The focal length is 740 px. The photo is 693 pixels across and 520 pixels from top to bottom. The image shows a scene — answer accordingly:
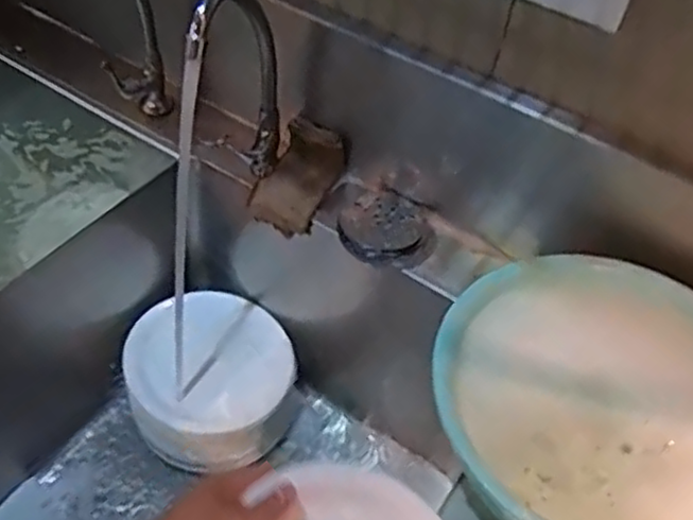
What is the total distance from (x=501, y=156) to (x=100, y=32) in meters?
0.719

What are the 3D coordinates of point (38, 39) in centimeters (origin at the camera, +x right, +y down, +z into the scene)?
(-52.2, -37.4, 123.5)

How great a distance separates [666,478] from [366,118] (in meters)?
0.577

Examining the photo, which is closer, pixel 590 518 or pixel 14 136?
pixel 590 518

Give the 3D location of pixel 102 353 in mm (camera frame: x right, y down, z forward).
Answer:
(-342, 132, 1025)

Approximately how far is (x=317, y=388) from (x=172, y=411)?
0.792ft

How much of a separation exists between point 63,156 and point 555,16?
0.650m

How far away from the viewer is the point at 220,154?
3.356 ft

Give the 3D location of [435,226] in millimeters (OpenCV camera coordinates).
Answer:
(112, -42, 938)

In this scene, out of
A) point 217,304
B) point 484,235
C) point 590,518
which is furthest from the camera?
point 217,304

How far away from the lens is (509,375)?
2.322 feet

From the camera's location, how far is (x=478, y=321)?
724 millimetres

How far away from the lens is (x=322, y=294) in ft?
3.701

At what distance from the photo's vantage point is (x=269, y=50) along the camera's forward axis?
85.8cm

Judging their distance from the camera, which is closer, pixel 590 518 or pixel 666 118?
pixel 590 518

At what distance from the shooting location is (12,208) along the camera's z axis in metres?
0.924

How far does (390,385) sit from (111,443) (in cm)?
42.2

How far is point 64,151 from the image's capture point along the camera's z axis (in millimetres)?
995

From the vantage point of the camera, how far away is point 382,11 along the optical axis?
34.96 inches

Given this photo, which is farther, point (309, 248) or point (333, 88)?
point (309, 248)

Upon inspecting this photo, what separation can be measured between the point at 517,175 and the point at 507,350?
286 mm

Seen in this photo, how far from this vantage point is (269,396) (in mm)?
1030

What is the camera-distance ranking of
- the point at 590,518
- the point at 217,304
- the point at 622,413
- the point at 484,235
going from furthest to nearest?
the point at 217,304
the point at 484,235
the point at 622,413
the point at 590,518
